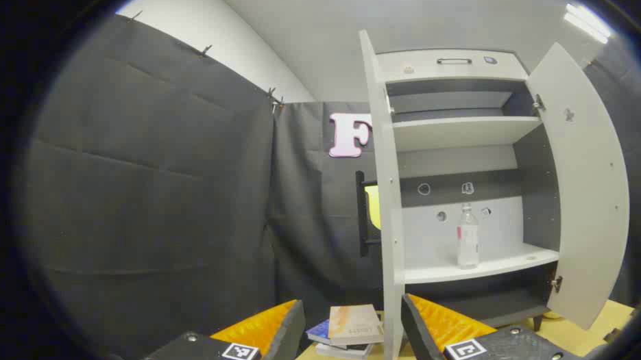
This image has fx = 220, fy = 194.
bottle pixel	468,237
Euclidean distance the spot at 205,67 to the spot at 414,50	94.1 cm
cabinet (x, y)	456,67
